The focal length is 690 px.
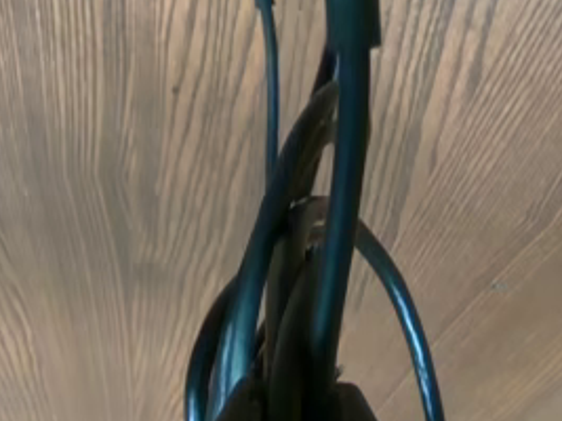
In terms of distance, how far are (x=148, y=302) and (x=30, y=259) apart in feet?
0.344

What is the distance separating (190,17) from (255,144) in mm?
101

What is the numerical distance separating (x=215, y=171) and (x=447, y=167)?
0.489 ft

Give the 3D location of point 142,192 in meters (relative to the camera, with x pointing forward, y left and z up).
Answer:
(0.465, 0.093, 0.013)

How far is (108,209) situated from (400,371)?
1.208 feet

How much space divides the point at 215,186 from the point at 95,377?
368 mm

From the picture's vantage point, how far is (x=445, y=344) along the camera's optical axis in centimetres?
65.1

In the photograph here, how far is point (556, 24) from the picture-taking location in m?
0.339

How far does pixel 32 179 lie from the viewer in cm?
45.7

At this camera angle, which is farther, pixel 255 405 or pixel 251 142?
pixel 251 142

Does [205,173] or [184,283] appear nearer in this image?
[205,173]

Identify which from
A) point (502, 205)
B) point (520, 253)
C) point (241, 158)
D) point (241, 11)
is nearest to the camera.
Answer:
point (241, 11)

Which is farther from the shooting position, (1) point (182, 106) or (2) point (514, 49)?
(1) point (182, 106)

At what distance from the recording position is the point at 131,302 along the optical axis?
594 millimetres

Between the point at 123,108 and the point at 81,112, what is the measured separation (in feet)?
0.083

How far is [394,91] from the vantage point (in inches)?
15.04

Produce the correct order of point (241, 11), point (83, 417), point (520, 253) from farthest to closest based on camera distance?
point (83, 417) > point (520, 253) > point (241, 11)

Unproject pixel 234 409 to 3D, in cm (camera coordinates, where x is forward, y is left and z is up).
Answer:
(8.2, 0.5, -2.3)

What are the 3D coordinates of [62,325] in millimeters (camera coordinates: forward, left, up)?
(635, 198, -103)

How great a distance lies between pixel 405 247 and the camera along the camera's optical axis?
514 mm

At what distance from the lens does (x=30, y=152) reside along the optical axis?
0.434 meters

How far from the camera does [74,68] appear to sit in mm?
373

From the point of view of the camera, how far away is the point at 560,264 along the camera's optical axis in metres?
0.529
